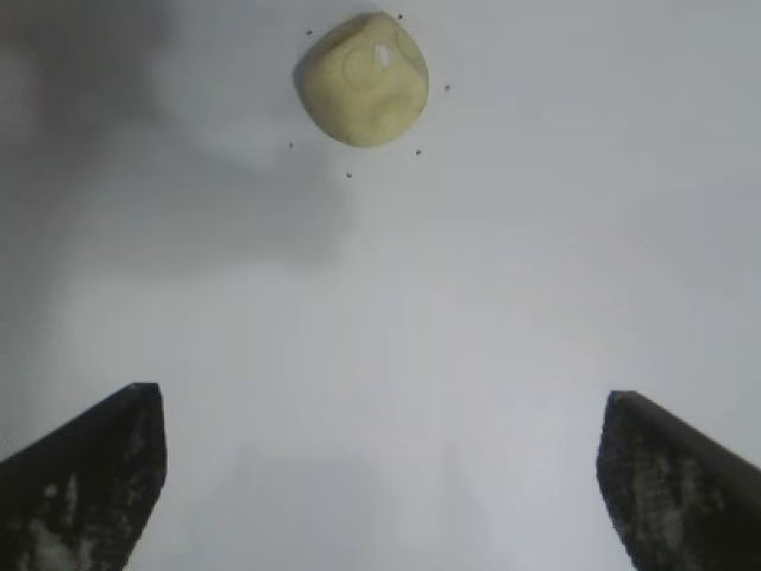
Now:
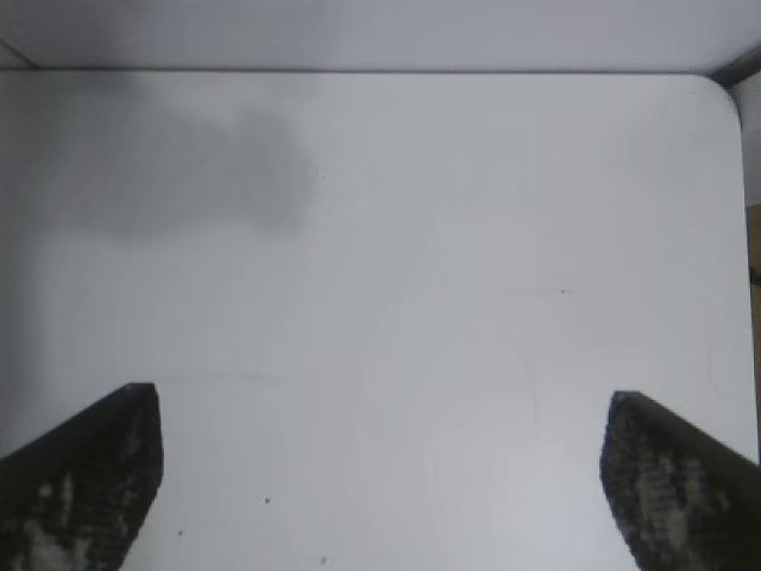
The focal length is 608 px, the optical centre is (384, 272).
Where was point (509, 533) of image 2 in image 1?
[617, 65]
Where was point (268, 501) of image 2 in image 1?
out of view
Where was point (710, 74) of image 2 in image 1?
out of view
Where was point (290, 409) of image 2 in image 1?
out of view
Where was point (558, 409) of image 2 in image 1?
out of view
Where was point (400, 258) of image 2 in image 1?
out of view
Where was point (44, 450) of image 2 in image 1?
on the gripper
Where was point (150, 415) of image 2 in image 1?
on the gripper
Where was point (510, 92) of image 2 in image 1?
out of view
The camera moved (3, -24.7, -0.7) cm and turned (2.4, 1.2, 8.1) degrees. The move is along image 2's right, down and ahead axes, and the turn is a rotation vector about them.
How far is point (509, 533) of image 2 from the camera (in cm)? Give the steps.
Match in image 1: (617, 65)
Lens distortion: small
With the camera's turn undone = (617, 65) rotated by (-2.4, -1.2, -8.1) degrees = (570, 65)
Parallax in y = 65 - 533 = -468 px
Pixels from centre = 65 - 272 = -207 px
Depth = (focal length × move down - pixels from centre × move ahead) / parallax = (608 × (-24.7) - (-207) × (-0.7)) / (-468) = (-15017.6 - 144.9) / (-468) = -15162.5 / (-468) = 32.4 cm
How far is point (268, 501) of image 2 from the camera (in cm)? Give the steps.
Match in image 1: out of view, so can't triangulate
Estimated depth ≈ 32.4 cm
